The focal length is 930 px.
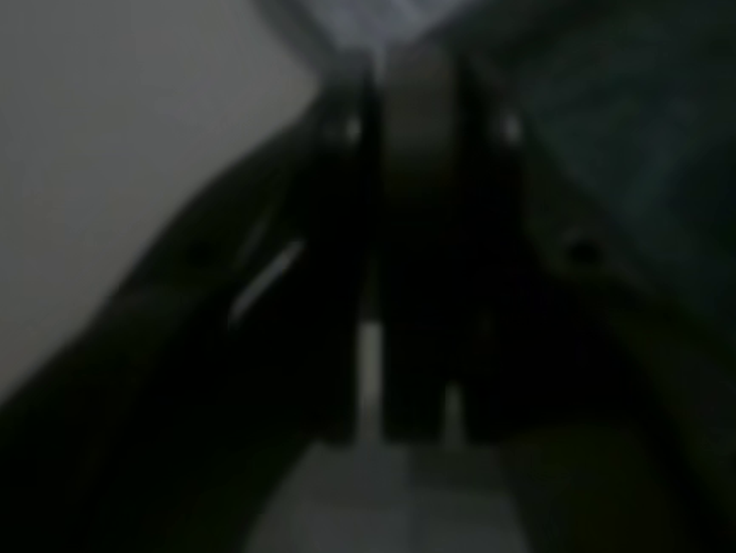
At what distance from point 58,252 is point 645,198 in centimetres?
14.0

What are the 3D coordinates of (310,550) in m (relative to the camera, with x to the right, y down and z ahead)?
(-0.011, 0.053, 0.191)

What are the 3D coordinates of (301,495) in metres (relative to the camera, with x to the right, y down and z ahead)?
(-0.013, 0.043, 0.194)

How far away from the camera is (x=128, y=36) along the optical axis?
0.231 metres

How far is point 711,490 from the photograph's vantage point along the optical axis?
61mm

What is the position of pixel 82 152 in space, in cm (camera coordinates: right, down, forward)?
(-7.0, -3.1, 22.9)

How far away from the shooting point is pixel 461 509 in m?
0.181

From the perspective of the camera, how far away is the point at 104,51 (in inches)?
9.17

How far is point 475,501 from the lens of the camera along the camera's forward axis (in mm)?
180

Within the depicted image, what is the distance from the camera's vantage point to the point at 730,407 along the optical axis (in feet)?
0.221

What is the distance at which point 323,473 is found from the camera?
0.193m

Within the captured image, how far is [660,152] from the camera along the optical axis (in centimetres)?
15.9

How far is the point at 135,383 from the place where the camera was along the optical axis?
0.227 feet
